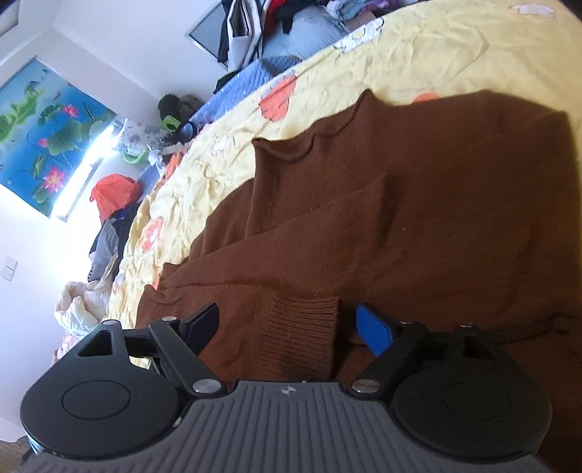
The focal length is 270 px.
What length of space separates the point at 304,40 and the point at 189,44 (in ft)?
4.466

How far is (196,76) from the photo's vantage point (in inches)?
90.03

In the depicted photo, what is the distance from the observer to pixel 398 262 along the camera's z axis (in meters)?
0.141

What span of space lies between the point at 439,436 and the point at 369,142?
0.687 feet

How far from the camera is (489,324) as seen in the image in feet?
0.309

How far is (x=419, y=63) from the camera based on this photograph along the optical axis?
208 mm

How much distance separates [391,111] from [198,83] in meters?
2.884

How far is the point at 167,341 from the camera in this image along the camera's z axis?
0.077m

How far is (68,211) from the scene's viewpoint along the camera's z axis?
1807mm

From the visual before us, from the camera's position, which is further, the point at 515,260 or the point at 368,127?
the point at 368,127

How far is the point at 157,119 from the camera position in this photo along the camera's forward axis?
2600 mm

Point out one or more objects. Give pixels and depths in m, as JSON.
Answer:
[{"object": "ribbed cuff", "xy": [302, 335], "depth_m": 0.153}, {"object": "sweater", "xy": [418, 204], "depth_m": 0.149}]

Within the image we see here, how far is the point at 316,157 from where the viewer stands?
9.55 inches

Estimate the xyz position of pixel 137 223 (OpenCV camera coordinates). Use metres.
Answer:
(-0.400, -0.061, 0.638)

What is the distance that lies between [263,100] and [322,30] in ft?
4.429

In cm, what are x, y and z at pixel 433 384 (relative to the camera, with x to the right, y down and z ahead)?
(3.5, 3.4, 5.3)

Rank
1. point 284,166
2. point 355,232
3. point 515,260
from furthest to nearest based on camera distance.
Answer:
point 284,166 → point 355,232 → point 515,260

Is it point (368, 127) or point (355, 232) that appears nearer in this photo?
point (355, 232)
